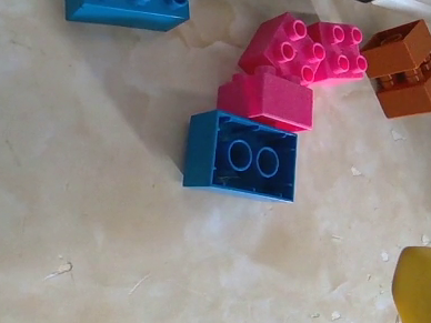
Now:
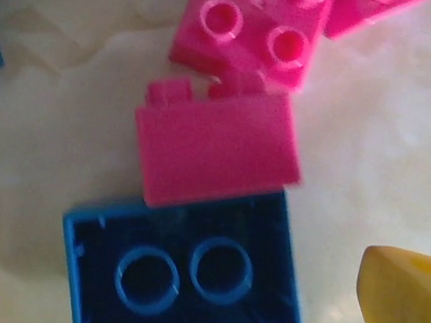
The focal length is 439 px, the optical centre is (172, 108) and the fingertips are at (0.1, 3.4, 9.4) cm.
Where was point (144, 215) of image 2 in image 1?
[244, 125]
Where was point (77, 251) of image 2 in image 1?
[218, 128]
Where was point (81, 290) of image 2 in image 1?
[216, 147]
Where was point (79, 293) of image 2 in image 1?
[215, 148]
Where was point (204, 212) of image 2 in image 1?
[264, 135]
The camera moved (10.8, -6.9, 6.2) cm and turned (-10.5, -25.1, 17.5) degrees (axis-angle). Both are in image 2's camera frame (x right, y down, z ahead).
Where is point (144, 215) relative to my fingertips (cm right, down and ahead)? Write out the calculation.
Same point in image 1: (244, 125)
Lens distortion: small
Without the rotation = (244, 125) rotated by (10.5, 25.1, -17.5) degrees = (461, -22)
Parallax in x = 461 − 144 = 317 px
Pixels from centre = 461 − 172 = 289 px
Depth = (focal length × move right − pixels from centre × move ahead) / parallax = (439 × 10.8 − 289 × 6.2) / 317 = (4741.2 − 1791.8) / 317 = 2949.4 / 317 = 9.3 cm
Right of the camera = (x − centre x) × depth / focal length = (144 − 172) × 9.3 / 439 = -0.6 cm
Down from the camera = (y − centre y) × depth / focal length = (215 − 108) × 9.3 / 439 = 2.3 cm
From the fingertips = (right, down, depth) − fingertips = (-0.6, 2.3, 9.3) − (0.1, 3.4, 9.4) = (-0.7, -1.1, -0.1) cm
Between the fingers? maybe
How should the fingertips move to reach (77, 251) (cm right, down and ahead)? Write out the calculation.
Same point in image 1: (218, 128)
Lens distortion: small
Without the rotation = (218, 128) rotated by (10.5, 25.1, -17.5) degrees = (427, -7)
Parallax in x = 427 − 77 = 350 px
Pixels from centre = 427 − 172 = 255 px
Depth = (focal length × move right − pixels from centre × move ahead) / parallax = (439 × 10.8 − 255 × 6.2) / 350 = (4741.2 − 1581) / 350 = 3160.2 / 350 = 9.0 cm
Right of the camera = (x − centre x) × depth / focal length = (77 − 172) × 9.0 / 439 = -1.9 cm
Down from the camera = (y − centre y) × depth / focal length = (251 − 108) × 9.0 / 439 = 2.9 cm
From the fingertips = (right, down, depth) − fingertips = (-1.9, 2.9, 9.0) − (0.1, 3.4, 9.4) = (-2.0, -0.5, -0.4) cm
Between the fingers? maybe
